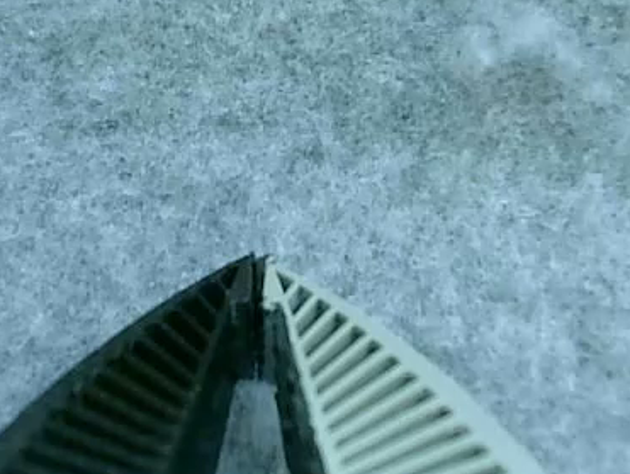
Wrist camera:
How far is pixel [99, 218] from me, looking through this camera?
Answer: Around 13 cm.
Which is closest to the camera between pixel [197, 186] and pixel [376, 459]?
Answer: Pixel [376, 459] is closer to the camera.
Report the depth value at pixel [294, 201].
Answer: It's about 13 cm away.
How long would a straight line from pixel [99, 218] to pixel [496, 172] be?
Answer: About 7 cm, straight-line.
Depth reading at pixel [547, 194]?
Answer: Approximately 13 cm.
